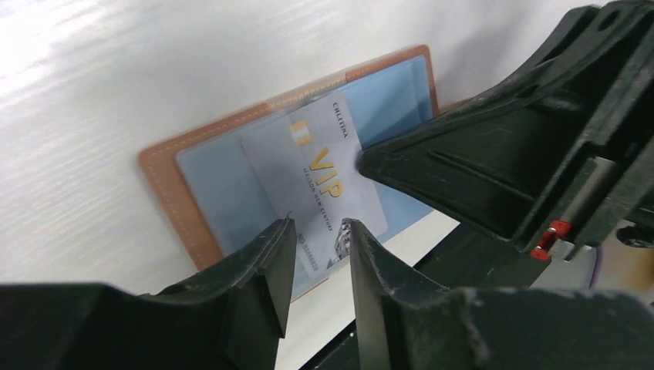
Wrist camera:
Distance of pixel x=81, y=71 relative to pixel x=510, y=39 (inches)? 9.6 in.
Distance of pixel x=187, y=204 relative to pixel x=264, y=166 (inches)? 1.5 in.
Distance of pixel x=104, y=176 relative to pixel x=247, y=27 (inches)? 3.2 in.
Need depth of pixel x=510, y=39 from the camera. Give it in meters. 0.225 m.
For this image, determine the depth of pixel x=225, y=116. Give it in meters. 0.143 m.
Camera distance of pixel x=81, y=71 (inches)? 4.5 in.
